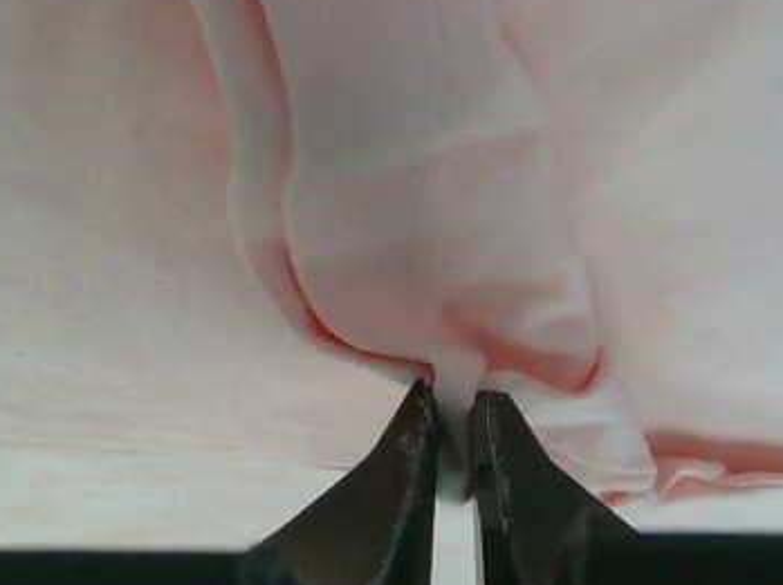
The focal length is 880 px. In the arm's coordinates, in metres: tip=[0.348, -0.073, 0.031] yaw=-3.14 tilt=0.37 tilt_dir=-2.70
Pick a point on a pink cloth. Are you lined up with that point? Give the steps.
Pink cloth: pixel (725, 106)
Spot straight below the gripper: (432, 344)
Error right in the image ≈ 0.054 m
Error up in the image ≈ 0.038 m
Image right, in the arm's axes = (cos(yaw), sin(yaw)) = (cos(-3.14), sin(-3.14)) = (-1.000, -0.002)
Image up, in the arm's axes = (-sin(yaw), cos(yaw)) = (0.002, -1.000)
Move = error right × image right + error up × image up = 0.054 × (-1.000, -0.002) + 0.038 × (0.002, -1.000) = (-0.054, -0.038) m
New position = tip + move = (0.348, -0.073) + (-0.054, -0.038) = (0.294, -0.111) m
Distance to move = √((-0.054)² + (-0.038)²) = 0.066 m
Lined up (within 0.02 m)? 0.066 ≥ 0.02, so no
